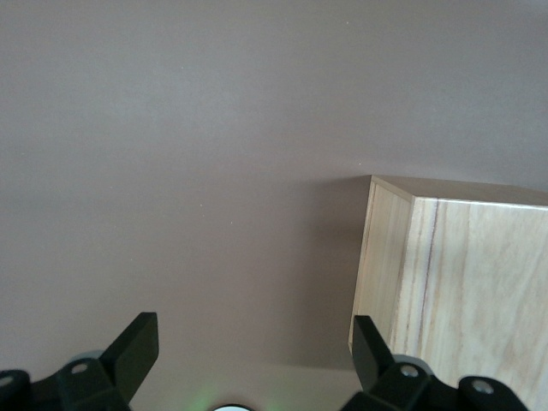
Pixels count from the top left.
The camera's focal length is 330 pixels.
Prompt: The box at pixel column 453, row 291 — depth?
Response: Around 41.8cm.

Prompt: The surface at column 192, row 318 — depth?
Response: Around 67.4cm.

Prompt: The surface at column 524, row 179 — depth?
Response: Around 59.4cm.

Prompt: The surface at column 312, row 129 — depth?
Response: Around 58.7cm.

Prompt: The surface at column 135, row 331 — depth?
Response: Around 13.1cm.

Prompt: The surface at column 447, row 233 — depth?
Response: Around 40.2cm.

